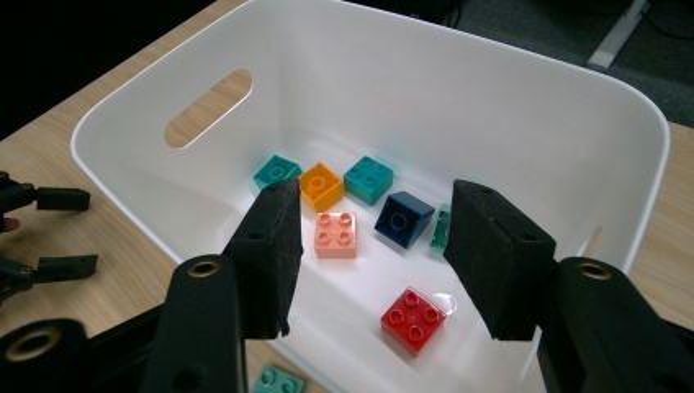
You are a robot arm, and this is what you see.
A gripper closing on the dark blue block at x=406, y=213 needs an opening of about 3.5 cm.
The z-distance from the camera to the dark blue block at x=406, y=213 is 27.2 cm.
In this image, the depth of the white bin is roughly 26.1 cm.
